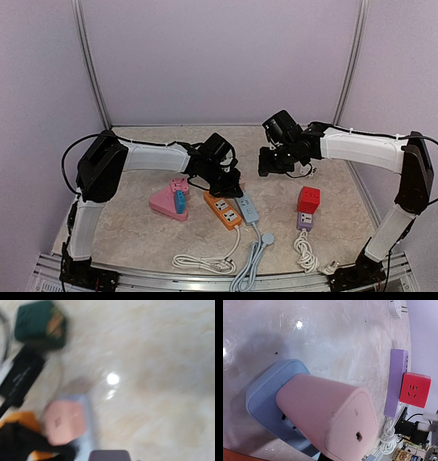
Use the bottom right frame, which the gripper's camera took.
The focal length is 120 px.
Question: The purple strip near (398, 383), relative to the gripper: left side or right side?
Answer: Right

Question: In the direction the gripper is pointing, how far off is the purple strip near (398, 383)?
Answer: 13.3 centimeters

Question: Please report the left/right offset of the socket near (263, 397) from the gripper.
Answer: Left by 3.8 centimeters

